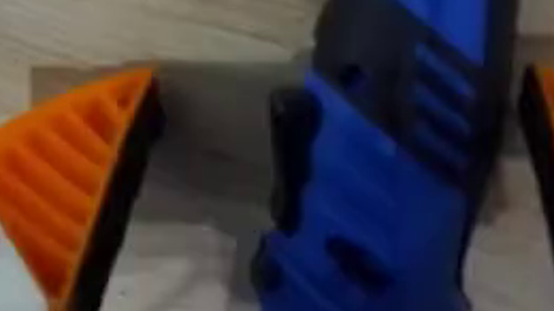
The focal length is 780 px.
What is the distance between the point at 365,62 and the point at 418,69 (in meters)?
0.012

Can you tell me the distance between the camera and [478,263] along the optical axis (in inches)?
8.90

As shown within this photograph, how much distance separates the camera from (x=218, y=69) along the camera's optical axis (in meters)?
0.205

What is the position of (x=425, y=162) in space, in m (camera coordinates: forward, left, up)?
(0.173, -0.033, -0.002)

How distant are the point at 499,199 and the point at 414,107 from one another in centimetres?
6.3

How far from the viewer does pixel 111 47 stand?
0.204 meters

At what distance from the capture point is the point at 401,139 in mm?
172

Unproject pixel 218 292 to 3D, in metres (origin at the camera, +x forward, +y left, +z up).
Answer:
(0.232, 0.017, -0.039)

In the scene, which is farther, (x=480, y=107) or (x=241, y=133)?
(x=241, y=133)

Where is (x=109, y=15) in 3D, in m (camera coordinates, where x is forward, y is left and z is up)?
(0.201, 0.043, 0.036)

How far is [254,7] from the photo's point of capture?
198mm

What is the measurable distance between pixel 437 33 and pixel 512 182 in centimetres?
6.9

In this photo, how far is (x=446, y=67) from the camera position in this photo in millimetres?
166

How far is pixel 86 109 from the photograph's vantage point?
18.4 centimetres

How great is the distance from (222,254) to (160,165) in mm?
32

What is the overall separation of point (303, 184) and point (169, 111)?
0.048 m

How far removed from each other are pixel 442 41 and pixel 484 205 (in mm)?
71

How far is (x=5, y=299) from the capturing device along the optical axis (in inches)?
5.16

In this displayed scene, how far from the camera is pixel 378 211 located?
178 millimetres
